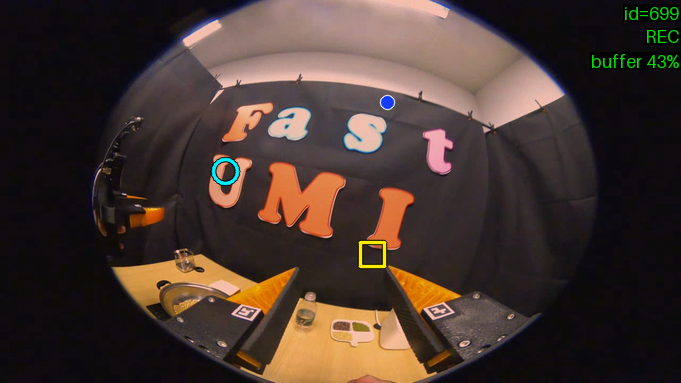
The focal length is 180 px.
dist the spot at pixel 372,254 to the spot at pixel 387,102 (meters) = 0.89
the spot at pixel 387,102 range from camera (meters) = 0.76
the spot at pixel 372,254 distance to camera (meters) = 0.75
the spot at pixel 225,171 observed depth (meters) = 0.79
